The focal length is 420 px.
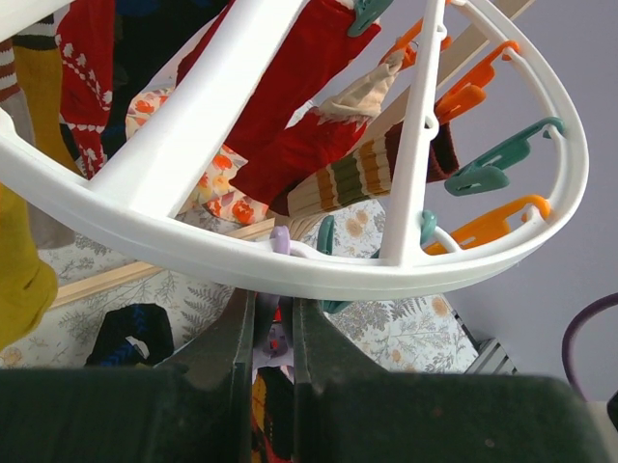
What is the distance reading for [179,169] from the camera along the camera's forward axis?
0.110 metres

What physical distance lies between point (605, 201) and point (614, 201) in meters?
0.011

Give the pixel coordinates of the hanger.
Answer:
(190,241)

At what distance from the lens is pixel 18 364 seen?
43.2cm

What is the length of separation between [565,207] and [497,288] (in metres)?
0.757

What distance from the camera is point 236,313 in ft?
0.350

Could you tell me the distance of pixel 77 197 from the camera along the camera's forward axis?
3.71 inches

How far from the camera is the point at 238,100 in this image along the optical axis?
5.19 inches

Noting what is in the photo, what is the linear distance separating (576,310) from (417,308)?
0.900 ft

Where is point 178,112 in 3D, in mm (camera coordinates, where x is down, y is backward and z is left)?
(-34, -117, 38)

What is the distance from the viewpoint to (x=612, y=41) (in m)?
0.619

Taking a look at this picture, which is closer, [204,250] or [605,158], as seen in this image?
[204,250]

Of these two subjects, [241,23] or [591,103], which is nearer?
[241,23]

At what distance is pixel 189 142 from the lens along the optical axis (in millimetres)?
115

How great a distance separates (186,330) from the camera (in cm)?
55.3

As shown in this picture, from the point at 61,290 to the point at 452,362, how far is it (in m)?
0.680

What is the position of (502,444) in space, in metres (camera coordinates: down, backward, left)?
(0.016, -0.031, -0.014)

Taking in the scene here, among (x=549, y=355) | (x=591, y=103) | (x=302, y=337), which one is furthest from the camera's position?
(x=549, y=355)
